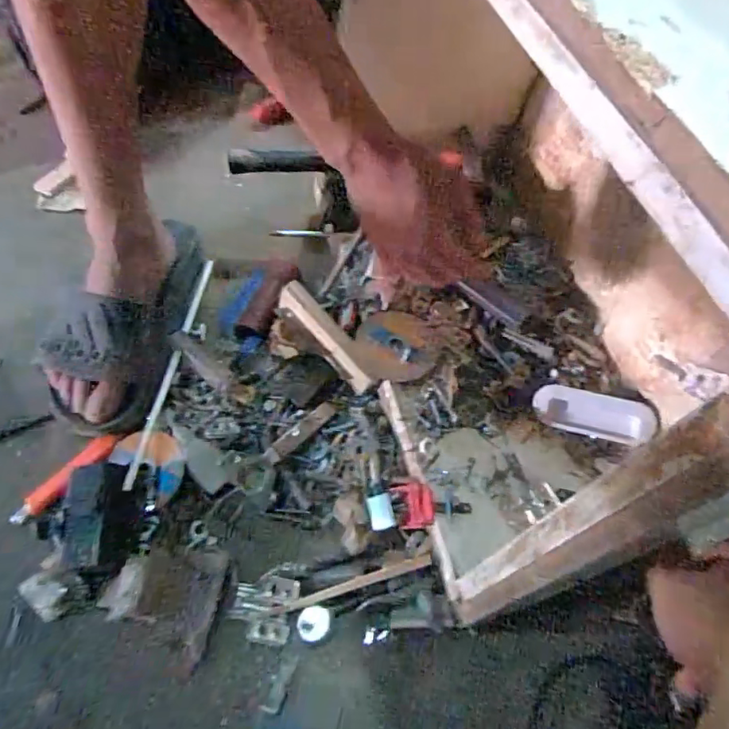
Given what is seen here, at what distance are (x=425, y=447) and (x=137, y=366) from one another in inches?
11.37

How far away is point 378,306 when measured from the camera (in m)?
0.58

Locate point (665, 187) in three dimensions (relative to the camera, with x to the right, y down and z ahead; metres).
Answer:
(0.118, -0.069, 0.210)

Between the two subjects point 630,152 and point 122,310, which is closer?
point 630,152

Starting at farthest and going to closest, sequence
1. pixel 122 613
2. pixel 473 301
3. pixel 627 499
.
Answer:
1. pixel 473 301
2. pixel 122 613
3. pixel 627 499

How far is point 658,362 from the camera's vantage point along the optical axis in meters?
0.51

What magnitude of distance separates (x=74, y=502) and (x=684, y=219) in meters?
0.50

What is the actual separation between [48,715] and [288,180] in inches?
24.11

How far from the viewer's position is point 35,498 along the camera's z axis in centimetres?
51.3

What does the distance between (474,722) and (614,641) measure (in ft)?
0.41

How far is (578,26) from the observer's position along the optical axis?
24.2 centimetres

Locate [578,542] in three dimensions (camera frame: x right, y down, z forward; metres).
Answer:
(0.114, 0.094, 0.293)

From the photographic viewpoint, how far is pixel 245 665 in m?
0.45

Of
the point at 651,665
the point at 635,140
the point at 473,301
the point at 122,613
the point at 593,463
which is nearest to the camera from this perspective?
the point at 635,140

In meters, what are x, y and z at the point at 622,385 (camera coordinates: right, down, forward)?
(0.258, 0.020, 0.546)

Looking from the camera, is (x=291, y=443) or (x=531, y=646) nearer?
(x=531, y=646)

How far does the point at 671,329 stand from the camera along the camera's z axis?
0.49 m

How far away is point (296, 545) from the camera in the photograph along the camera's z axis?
1.635 ft

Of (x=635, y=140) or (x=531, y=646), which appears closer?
(x=635, y=140)

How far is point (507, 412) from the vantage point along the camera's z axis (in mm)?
539

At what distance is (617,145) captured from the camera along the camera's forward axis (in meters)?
0.23

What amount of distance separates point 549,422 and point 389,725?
293 mm

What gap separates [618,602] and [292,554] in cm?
27.3
